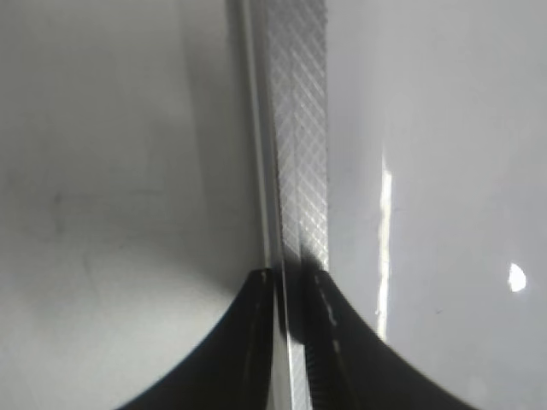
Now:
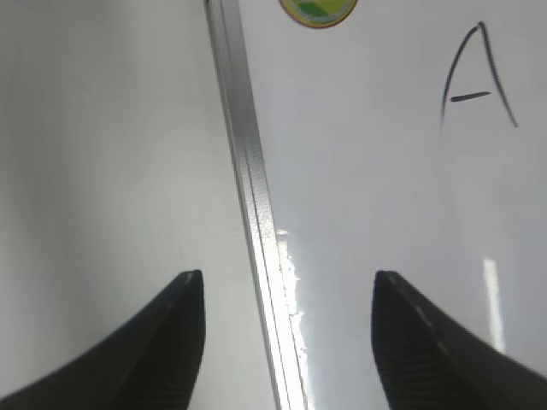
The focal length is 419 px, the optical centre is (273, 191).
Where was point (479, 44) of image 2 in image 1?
out of view
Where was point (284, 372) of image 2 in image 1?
out of view
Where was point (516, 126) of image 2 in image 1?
out of view
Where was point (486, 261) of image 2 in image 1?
out of view
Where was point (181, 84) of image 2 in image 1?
out of view
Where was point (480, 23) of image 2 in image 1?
out of view
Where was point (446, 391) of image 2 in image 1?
on the gripper
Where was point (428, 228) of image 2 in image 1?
out of view
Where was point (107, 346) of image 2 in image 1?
on the gripper
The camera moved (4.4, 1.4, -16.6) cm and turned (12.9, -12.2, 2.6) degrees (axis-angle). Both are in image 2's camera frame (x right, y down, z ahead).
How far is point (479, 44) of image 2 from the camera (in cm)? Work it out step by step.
In image 1: out of view, so can't triangulate
Estimated depth ≈ 29.7 cm
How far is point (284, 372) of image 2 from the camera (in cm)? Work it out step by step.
In image 1: out of view, so can't triangulate
Estimated depth ≈ 30.1 cm
